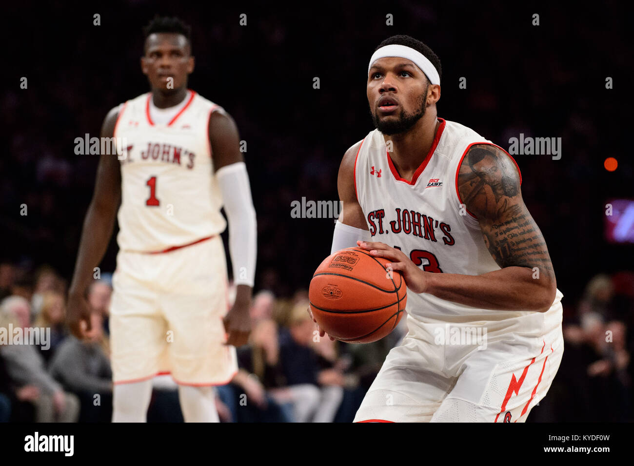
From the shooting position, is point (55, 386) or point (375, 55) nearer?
point (375, 55)

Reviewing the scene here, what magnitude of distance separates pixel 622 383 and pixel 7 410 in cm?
465

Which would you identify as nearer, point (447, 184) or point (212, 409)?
point (447, 184)

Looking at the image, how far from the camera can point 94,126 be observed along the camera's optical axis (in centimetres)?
786

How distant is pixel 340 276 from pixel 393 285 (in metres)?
0.19

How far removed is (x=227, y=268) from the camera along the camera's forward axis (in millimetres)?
7645

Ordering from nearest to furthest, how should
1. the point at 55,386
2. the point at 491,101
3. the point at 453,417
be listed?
the point at 453,417 → the point at 55,386 → the point at 491,101

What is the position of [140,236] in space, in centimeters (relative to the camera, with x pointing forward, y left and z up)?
(412, 98, -2)

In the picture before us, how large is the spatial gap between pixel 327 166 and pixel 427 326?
4.98m

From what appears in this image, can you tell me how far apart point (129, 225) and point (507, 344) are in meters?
2.32

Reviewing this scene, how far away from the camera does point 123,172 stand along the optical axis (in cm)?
423

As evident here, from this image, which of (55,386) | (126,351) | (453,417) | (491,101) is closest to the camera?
(453,417)

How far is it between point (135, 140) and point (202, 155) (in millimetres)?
392

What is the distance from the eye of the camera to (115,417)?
3889 millimetres

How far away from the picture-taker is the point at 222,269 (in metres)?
4.20

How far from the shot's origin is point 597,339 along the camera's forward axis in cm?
607

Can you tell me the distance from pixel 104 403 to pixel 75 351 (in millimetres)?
421

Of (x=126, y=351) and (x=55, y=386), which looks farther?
(x=55, y=386)

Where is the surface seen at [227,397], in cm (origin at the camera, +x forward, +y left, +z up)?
(525, 63, -117)

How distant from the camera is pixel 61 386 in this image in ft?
16.8

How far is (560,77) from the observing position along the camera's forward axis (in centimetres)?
845

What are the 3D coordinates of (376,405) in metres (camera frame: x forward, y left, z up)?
(2.70, -0.22, -0.63)

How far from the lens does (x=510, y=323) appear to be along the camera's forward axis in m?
2.75
